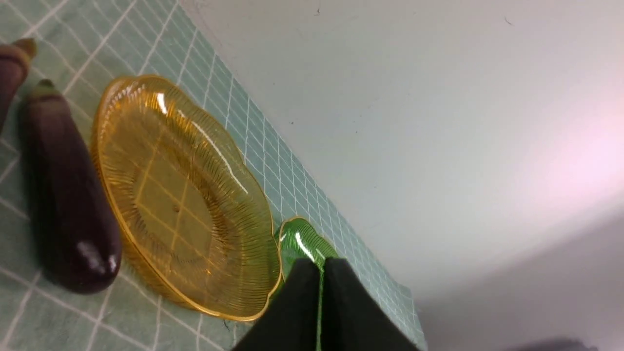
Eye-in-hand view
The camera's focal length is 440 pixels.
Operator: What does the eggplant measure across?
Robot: approx. 0.045m
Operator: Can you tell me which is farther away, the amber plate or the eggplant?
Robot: the amber plate
